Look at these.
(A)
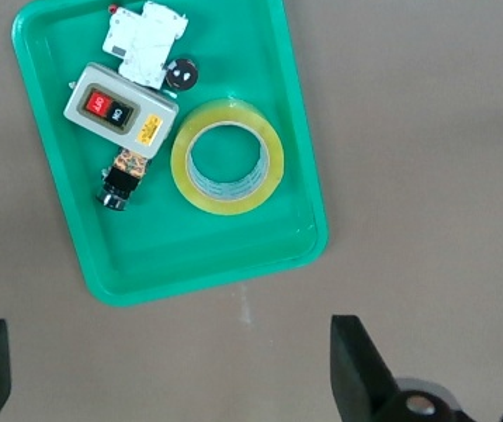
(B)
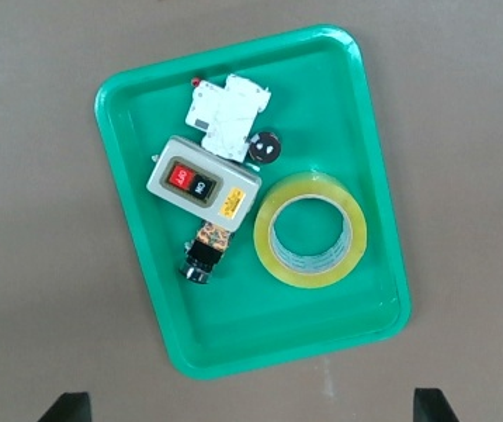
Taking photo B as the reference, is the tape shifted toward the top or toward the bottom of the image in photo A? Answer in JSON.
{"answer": "toward the top"}

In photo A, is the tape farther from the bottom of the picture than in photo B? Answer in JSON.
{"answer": "yes"}

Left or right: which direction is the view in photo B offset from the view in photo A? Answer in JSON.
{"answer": "left"}

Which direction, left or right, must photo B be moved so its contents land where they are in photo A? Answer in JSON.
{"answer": "left"}

